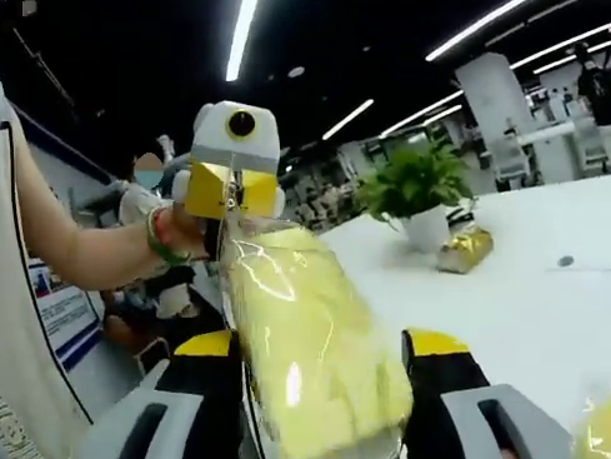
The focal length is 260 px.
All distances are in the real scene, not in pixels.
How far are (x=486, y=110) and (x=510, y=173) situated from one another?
219.7 cm

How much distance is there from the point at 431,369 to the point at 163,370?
0.090 m

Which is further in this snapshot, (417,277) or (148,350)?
(148,350)

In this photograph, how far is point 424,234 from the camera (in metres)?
0.716

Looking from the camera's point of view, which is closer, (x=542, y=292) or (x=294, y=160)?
(x=542, y=292)

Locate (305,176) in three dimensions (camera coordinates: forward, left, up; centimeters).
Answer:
(559.7, 0.5, 112.5)

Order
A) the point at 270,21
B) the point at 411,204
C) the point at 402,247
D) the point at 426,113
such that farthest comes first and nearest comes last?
the point at 426,113
the point at 270,21
the point at 402,247
the point at 411,204

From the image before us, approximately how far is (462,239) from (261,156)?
0.523 m

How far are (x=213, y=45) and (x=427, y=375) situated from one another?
3069 mm

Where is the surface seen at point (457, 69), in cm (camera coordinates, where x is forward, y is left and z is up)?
(390.1, -299.9, 317.8)

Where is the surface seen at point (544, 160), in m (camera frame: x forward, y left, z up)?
(1.897, -2.553, 0.712)

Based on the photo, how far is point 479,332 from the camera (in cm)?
32.7

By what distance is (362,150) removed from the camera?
5.232 metres

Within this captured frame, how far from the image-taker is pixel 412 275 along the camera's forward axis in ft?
2.130

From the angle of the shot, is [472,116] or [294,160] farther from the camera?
[294,160]

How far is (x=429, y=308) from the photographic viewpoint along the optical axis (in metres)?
0.469

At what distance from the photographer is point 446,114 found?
441.9 centimetres

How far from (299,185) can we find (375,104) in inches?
94.57

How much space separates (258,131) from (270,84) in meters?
3.865

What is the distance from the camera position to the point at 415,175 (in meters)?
0.671

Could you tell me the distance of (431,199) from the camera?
673 millimetres

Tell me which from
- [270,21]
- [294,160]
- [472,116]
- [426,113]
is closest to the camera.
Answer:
[270,21]

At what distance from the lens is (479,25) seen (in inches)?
88.15
